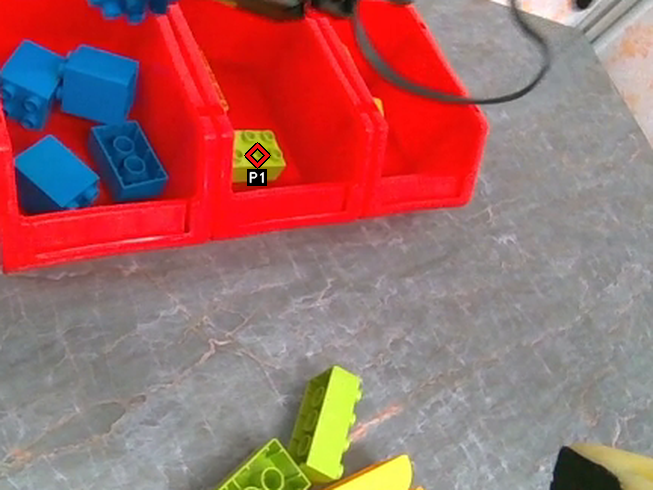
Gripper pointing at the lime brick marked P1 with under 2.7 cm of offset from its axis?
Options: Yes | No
No
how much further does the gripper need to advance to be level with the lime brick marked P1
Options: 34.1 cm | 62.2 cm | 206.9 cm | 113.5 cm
34.1 cm
